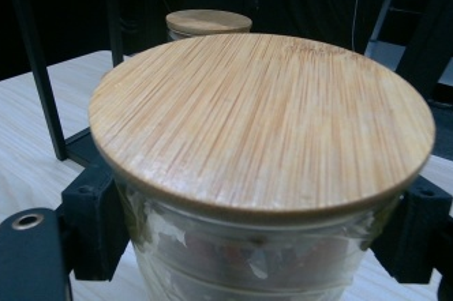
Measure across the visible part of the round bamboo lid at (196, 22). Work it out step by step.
Real size ≈ 6.4 cm
Edge pixels: (167, 22), (251, 22)
Apparent size = 251 − 167 = 84 px
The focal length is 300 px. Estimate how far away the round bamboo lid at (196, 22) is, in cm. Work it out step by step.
Distance from the camera = focal length × real size / apparent size = 300 × 6.4 / 84 = 22.9 cm
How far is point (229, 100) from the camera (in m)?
0.06
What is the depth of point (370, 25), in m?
1.76
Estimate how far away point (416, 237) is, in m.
0.07
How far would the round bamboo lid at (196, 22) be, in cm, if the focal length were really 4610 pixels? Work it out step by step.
Distance from the camera = focal length × real size / apparent size = 4610 × 6.4 / 84 = 351.2 cm
